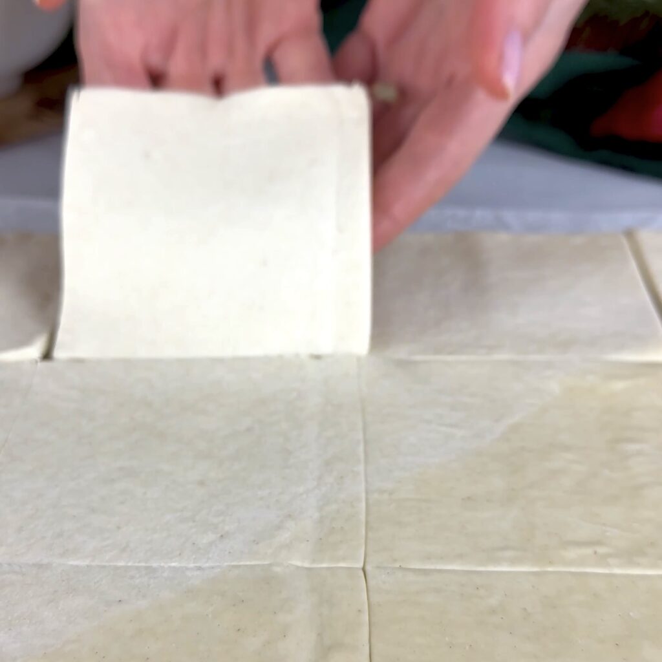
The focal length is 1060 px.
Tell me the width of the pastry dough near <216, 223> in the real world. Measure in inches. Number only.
3.9
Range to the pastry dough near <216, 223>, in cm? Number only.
34.8
